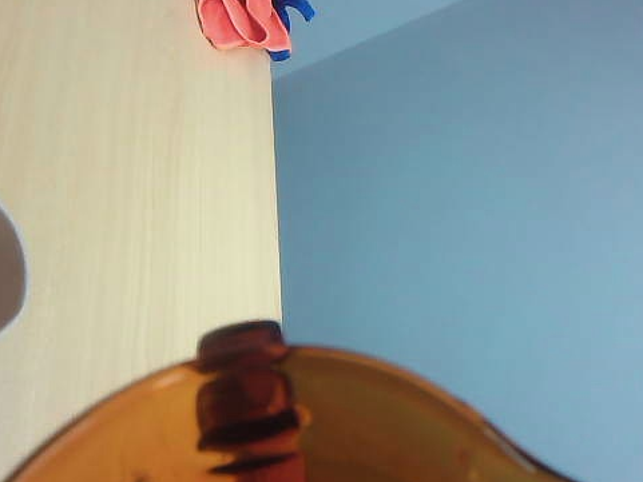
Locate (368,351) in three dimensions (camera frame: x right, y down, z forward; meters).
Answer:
(0.139, 0.330, 1.789)

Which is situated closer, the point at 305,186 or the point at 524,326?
the point at 524,326

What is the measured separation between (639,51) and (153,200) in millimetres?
1786

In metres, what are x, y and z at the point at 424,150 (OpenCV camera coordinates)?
(0.345, -0.305, 2.028)

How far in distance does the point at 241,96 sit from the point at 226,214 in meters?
0.18

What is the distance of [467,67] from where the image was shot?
2.11m

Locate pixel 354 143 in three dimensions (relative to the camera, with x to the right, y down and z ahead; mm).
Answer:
(121, -350, 2188)

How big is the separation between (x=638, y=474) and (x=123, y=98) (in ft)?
4.46

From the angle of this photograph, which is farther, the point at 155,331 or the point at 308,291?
the point at 308,291

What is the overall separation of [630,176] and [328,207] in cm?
95.5

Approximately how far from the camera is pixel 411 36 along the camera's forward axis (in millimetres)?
2299

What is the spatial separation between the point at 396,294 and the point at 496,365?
1.252ft

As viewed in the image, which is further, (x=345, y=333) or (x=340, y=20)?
(x=340, y=20)

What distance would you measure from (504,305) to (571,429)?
1.213 ft

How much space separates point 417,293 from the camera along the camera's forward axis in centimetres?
179.7

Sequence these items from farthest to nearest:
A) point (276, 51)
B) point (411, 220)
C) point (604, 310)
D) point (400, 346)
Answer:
point (411, 220)
point (400, 346)
point (604, 310)
point (276, 51)

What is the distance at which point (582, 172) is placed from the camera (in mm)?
1726

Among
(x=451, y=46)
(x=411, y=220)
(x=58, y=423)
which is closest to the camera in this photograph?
(x=58, y=423)

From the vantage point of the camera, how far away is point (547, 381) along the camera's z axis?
1507mm

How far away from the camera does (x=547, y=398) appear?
148.9cm

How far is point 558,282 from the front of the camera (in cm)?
161.3

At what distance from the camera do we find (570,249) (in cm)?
163.9

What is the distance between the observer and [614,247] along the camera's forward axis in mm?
1585
